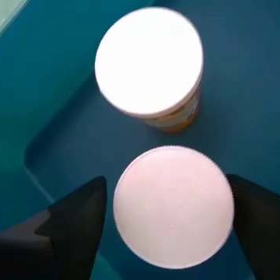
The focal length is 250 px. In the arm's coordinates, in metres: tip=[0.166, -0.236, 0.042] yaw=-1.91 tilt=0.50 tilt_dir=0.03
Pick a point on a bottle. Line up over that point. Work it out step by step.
Bottle: at (173, 204)
Spot straight below the gripper: (164, 186)
Gap right in the picture ≈ 0.005 m
Gap up in the picture ≈ -0.006 m
Picture right, in the arm's axes = (cos(yaw), sin(yaw)) = (cos(-1.91), sin(-1.91)) = (-0.333, -0.943)
Picture up, in the arm's axes = (-sin(yaw), cos(yaw)) = (0.943, -0.333)
Move = gap right × picture right + gap up × picture up = 0.005 × (-0.333, -0.943) + (-0.006) × (0.943, -0.333) = (-0.007, -0.003) m
Target = tip + move = (0.166, -0.236) + (-0.007, -0.003) = (0.159, -0.239) m
Length of the move = √((-0.007)² + (-0.003)²) = 0.008 m
Lined up before moving (within 0.02 m)? 0.008 < 0.02, so yes
